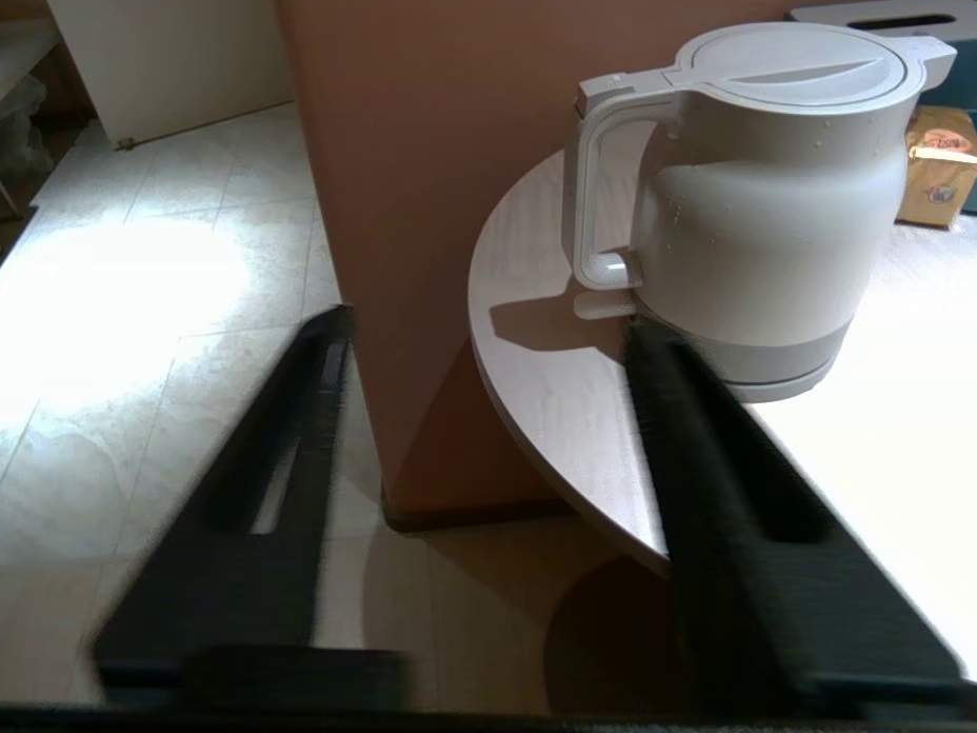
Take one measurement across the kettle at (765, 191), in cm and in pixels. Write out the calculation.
Actual span ≈ 17.4 cm
Edge pixels: (578, 121), (887, 237)
Apparent span = √((887 - 578)² + (237 - 121)²) = 330 px
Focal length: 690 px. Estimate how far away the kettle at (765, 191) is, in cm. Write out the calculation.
Depth = focal length × actual span / apparent span = 690 × 17.4 / 330 = 36.4 cm
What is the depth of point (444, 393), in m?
0.98
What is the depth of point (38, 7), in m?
2.29
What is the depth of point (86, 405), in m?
1.48
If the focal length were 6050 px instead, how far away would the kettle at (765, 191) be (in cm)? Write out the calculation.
Depth = focal length × actual span / apparent span = 6050 × 17.4 / 330 = 319.0 cm
